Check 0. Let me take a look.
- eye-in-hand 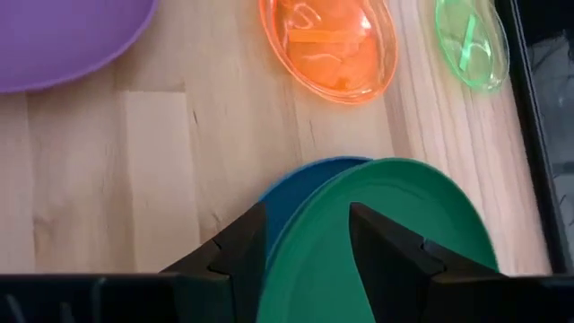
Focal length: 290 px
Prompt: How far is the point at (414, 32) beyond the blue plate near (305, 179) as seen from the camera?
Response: 11.3 cm

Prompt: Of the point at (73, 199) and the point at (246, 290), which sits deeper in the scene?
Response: the point at (73, 199)

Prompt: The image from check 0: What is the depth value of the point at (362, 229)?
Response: 9.3 cm

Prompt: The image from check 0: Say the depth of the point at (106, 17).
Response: 19.8 cm

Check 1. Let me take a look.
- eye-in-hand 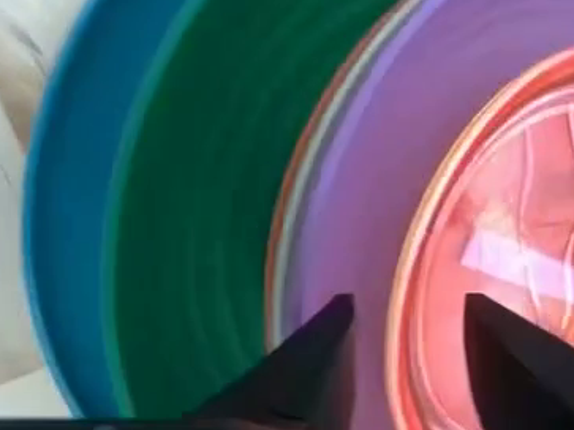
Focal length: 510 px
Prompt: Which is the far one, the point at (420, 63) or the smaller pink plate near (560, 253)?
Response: the smaller pink plate near (560, 253)

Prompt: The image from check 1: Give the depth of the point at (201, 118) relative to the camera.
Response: 15.3 cm

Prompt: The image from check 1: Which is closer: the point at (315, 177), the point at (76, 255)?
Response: the point at (315, 177)

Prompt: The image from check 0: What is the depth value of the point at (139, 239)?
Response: 19.3 cm

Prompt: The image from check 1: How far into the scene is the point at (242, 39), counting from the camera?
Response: 15.4 cm

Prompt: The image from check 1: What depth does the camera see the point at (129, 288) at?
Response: 15.6 cm

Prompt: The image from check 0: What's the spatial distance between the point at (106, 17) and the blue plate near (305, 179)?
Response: 18.6 cm

